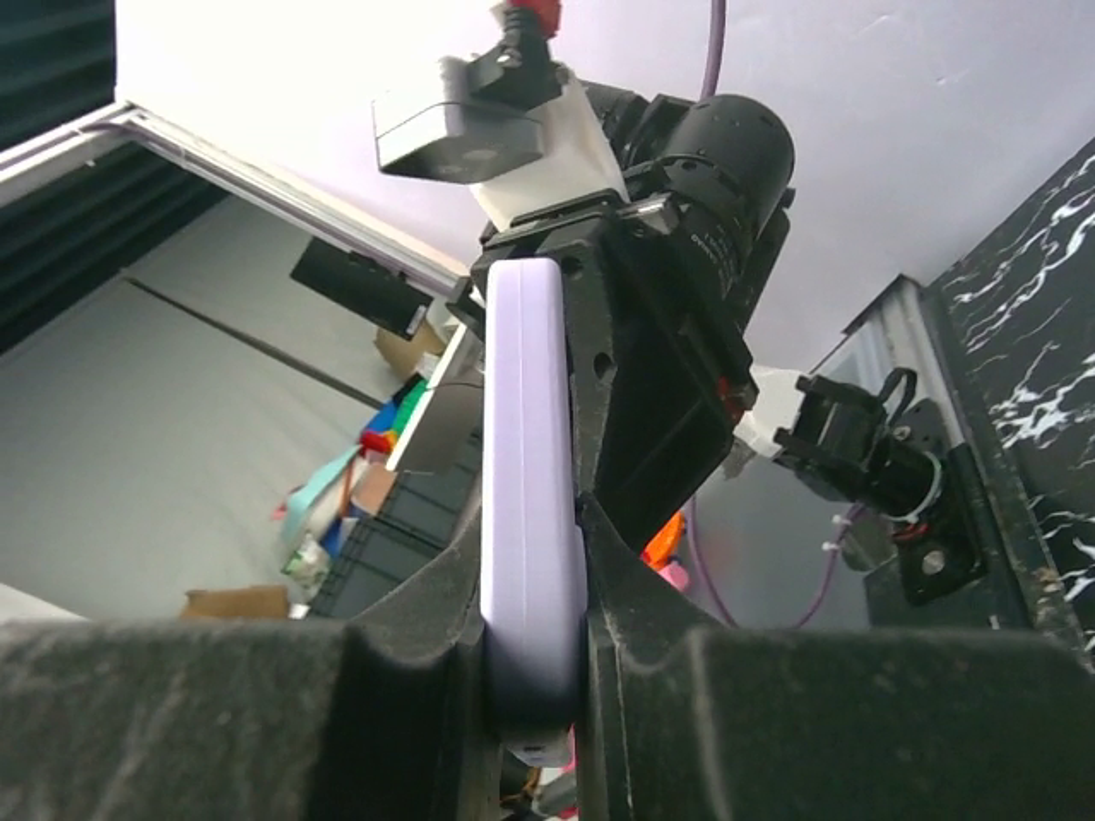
width of the case located at [527, 513] (inches)?
0.5in
Guess how far the case located at [527, 513] is from the lens. (Unit: inches)
3.3in
